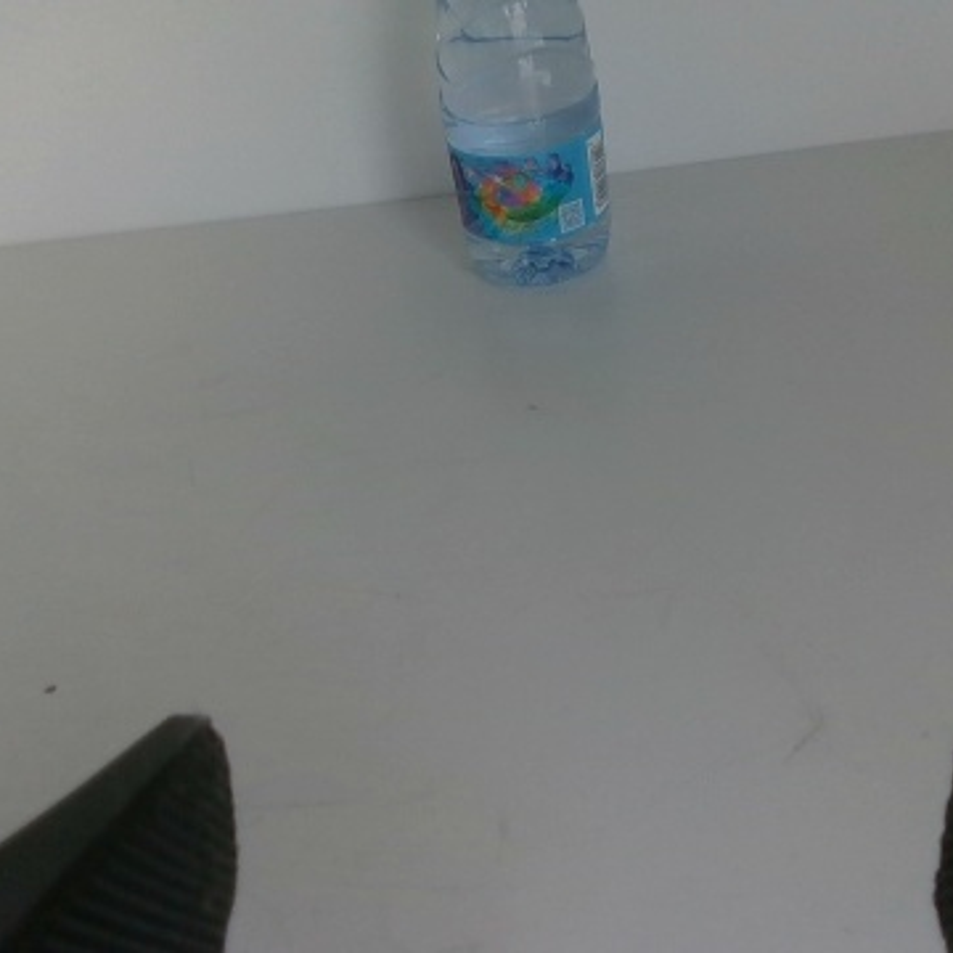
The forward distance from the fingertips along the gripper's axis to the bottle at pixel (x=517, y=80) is 396 mm.
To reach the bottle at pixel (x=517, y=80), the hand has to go left.
